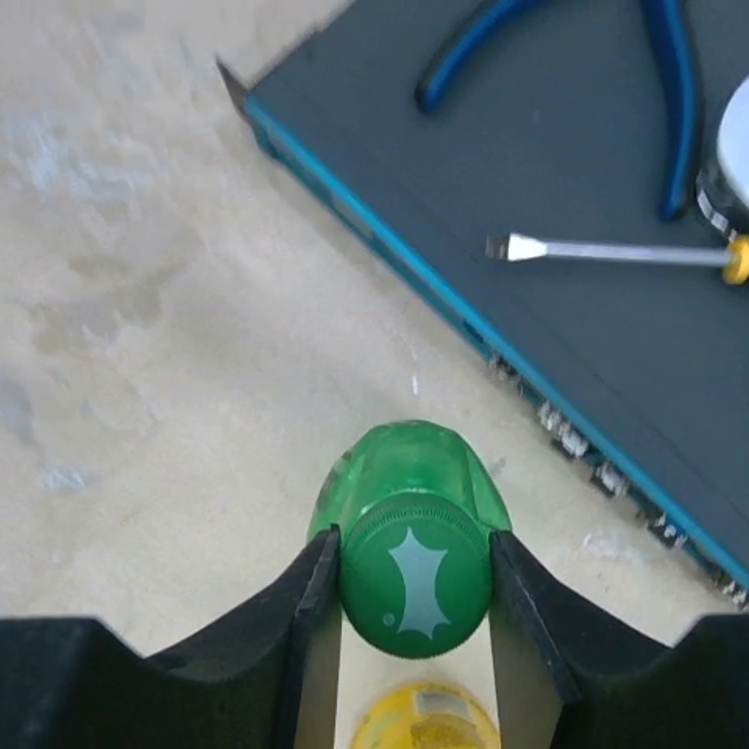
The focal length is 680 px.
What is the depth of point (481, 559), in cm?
12.8
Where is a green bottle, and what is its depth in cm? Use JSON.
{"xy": [409, 498], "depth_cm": 13.2}
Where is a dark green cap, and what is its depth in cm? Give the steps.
Position in the image: (414, 576)
Endpoints: (415, 493), (415, 657)
Apparent span = 657 - 493 = 164 px
Actual span ≈ 3.0 cm
Depth = focal length × actual span / apparent span = 680 × 3.0 / 164 = 12.4 cm
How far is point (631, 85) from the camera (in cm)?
28.8
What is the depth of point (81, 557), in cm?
29.4
